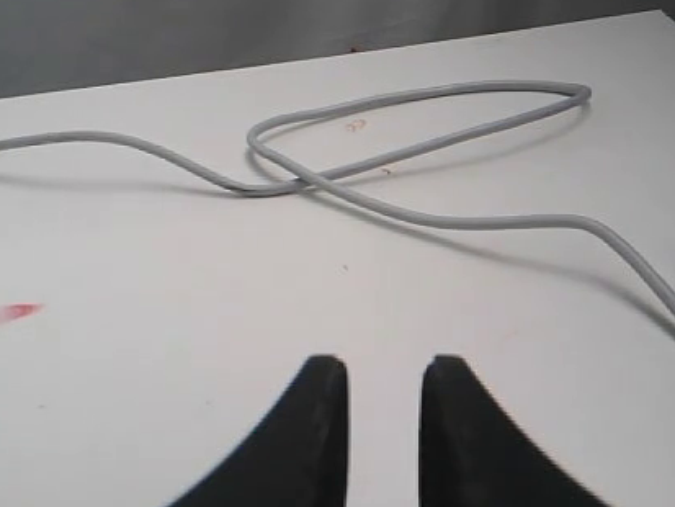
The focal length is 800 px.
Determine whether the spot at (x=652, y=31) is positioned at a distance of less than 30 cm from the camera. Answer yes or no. No.
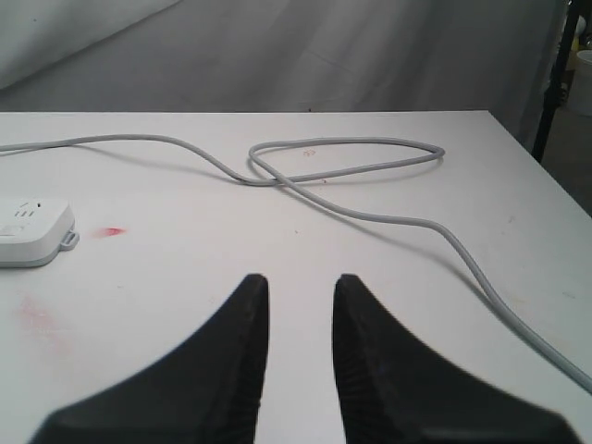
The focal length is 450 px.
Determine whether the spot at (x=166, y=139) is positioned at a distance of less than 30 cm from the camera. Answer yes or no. No.
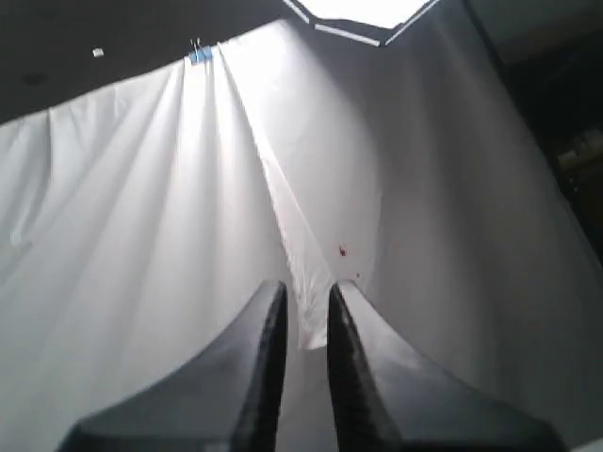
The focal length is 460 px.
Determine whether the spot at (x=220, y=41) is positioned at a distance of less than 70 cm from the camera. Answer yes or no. No.
